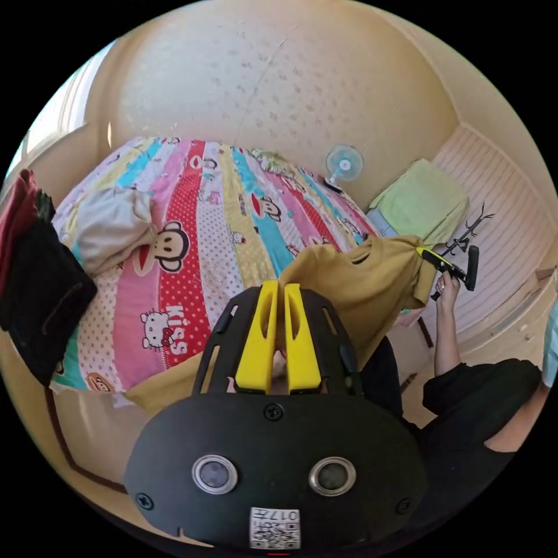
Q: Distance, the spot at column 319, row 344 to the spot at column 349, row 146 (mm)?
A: 1737
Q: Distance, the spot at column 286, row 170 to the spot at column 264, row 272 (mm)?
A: 1041
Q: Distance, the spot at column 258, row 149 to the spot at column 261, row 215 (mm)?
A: 998
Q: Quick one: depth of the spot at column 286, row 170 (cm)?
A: 109.2
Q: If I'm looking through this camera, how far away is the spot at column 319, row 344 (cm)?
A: 7.6
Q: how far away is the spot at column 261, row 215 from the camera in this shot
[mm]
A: 668
